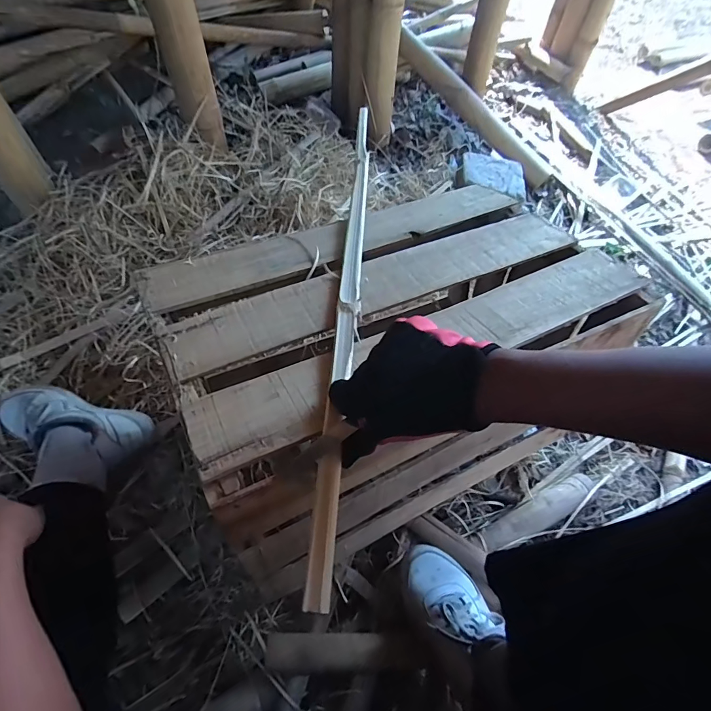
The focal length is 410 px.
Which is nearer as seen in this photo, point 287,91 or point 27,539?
point 27,539

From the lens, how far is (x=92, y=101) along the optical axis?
129.0cm

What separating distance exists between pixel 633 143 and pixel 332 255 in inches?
60.84

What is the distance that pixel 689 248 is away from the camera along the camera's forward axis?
1.235m

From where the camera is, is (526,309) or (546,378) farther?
(526,309)

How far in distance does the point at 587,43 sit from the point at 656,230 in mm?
833

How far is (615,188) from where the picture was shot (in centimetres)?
133.1

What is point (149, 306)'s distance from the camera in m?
0.492

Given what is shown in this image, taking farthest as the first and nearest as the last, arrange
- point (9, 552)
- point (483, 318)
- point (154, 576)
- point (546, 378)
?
point (154, 576)
point (483, 318)
point (9, 552)
point (546, 378)

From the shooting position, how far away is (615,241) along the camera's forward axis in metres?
1.173

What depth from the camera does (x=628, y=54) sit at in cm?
203.3

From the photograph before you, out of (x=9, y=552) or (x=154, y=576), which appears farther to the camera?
(x=154, y=576)

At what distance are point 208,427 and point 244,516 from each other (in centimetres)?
8.8

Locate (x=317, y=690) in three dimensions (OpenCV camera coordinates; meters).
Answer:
(-0.054, 0.481, 0.588)

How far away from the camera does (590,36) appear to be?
4.940 ft

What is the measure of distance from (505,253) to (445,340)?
1.024ft

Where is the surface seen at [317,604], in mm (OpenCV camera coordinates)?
(-26, 172, 283)

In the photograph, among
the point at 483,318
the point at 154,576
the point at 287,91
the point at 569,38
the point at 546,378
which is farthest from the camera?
the point at 569,38

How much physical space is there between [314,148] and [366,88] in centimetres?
25.5

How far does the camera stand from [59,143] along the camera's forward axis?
117.8cm

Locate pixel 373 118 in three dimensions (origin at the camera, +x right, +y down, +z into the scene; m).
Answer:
(0.054, -0.707, 1.223)

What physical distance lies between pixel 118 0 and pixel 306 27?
546 millimetres

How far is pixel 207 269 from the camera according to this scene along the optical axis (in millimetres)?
540
